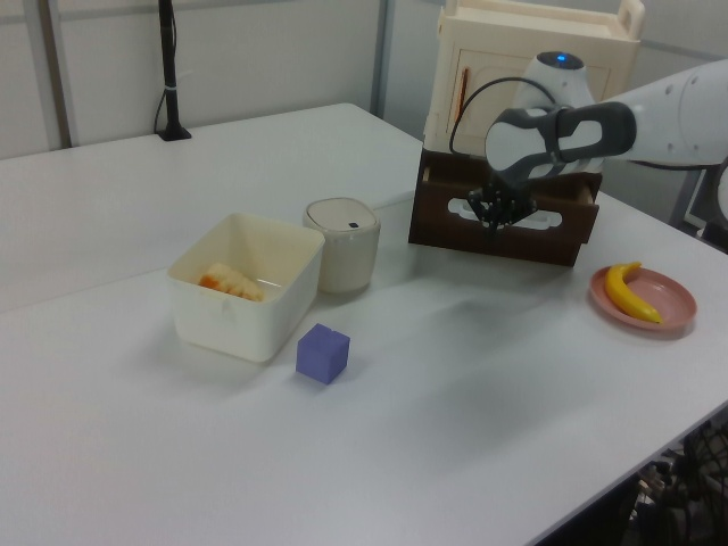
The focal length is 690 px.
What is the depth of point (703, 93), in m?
0.71
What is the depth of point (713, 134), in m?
0.71
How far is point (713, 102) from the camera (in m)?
0.70
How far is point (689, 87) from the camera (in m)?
0.73
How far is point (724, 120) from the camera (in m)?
0.69
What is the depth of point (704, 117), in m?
0.71
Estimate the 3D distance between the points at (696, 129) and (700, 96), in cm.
3.3
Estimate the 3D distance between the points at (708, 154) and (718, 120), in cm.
4.6
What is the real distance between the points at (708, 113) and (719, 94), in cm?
2.0
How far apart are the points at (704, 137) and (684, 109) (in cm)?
3.7
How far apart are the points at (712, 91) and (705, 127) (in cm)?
3.6
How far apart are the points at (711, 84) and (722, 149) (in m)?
0.07
